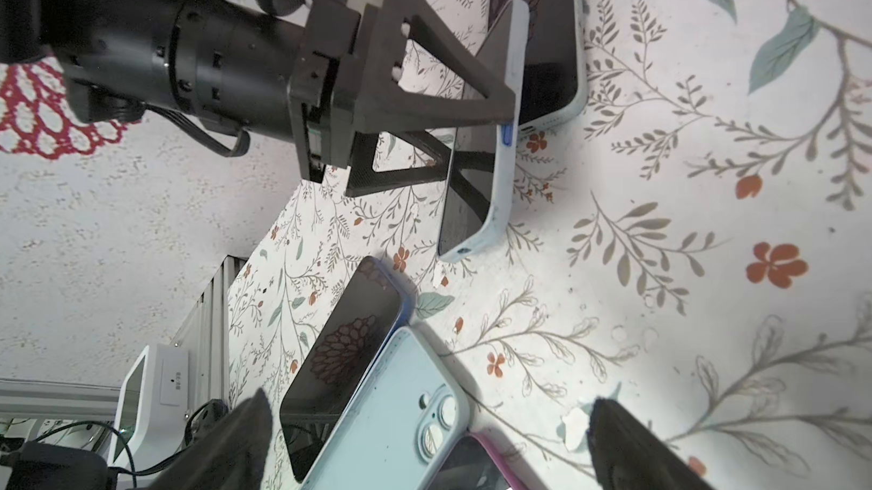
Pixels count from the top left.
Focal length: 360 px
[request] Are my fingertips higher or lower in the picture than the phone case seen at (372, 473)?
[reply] higher
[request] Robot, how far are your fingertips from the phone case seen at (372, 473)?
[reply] ~15.7 cm
